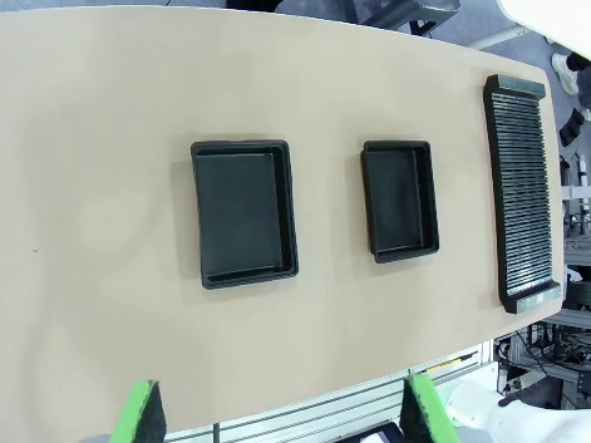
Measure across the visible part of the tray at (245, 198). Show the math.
True size ≈ 18.8 cm
Opposite edges: (239, 142), (250, 283)
Size in pixels = √((250 − 239)² + (283 − 142)²) = 141 px
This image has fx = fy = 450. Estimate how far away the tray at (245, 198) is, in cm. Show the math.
Distance from the camera = focal length × true size ÷ size in pixels = 450 × 18.8 ÷ 141 = 60.0 cm
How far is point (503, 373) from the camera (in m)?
2.15
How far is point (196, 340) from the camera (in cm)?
60.5
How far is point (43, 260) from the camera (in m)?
0.52
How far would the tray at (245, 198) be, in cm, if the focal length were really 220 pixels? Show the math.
Distance from the camera = focal length × true size ÷ size in pixels = 220 × 18.8 ÷ 141 = 29.3 cm
